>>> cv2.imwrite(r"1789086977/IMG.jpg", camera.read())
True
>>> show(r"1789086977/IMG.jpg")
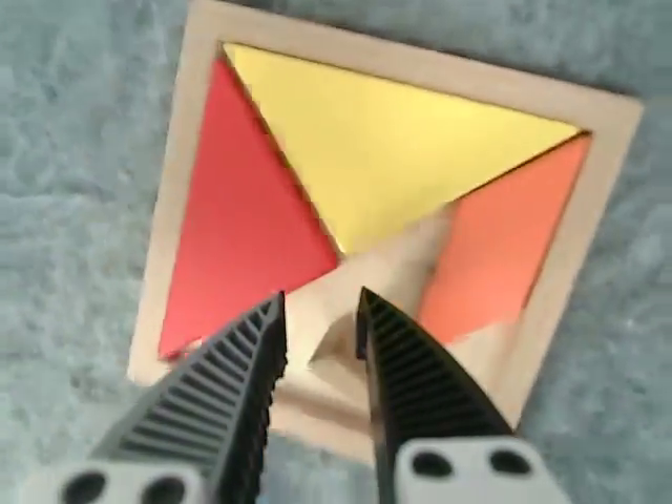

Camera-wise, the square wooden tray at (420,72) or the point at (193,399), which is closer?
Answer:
The point at (193,399).
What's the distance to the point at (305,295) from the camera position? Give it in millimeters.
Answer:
142 millimetres.
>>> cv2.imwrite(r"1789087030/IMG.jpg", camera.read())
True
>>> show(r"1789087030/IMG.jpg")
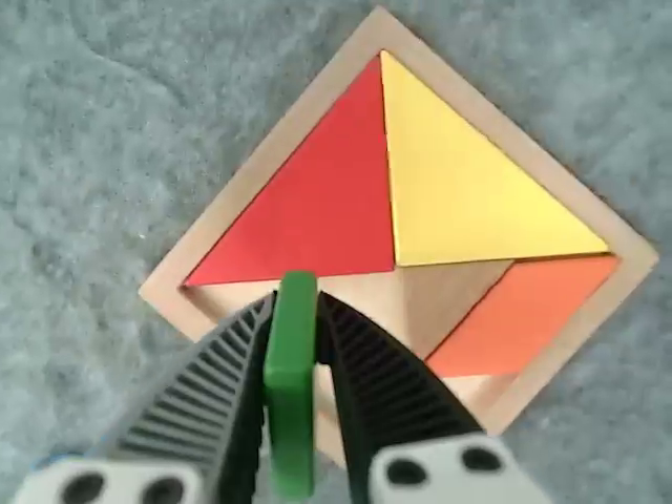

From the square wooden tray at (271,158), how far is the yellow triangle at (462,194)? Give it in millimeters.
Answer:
59 millimetres.
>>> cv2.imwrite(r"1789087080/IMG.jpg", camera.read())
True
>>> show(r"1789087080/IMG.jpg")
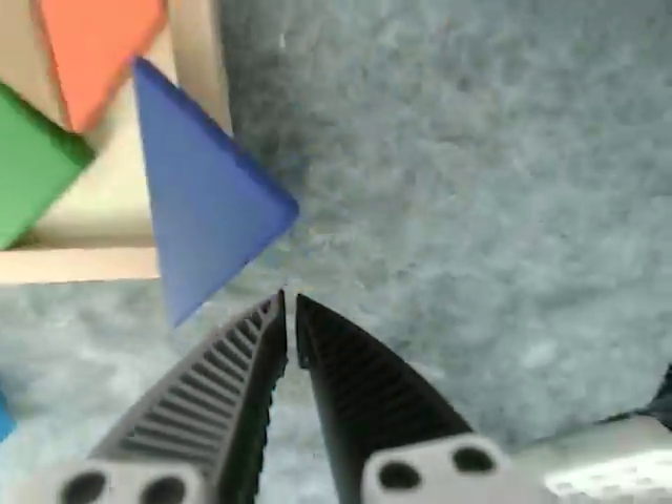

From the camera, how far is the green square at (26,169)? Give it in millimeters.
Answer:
108 millimetres.
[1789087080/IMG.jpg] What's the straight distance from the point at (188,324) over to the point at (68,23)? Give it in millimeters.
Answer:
82 millimetres.
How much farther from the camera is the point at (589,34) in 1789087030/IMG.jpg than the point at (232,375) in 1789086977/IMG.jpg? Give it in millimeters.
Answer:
48 millimetres.
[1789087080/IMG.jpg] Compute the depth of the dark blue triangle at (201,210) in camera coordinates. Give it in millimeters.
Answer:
105 millimetres.
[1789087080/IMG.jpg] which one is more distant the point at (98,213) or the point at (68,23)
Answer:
The point at (98,213).
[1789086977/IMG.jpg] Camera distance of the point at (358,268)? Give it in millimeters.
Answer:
136 millimetres.
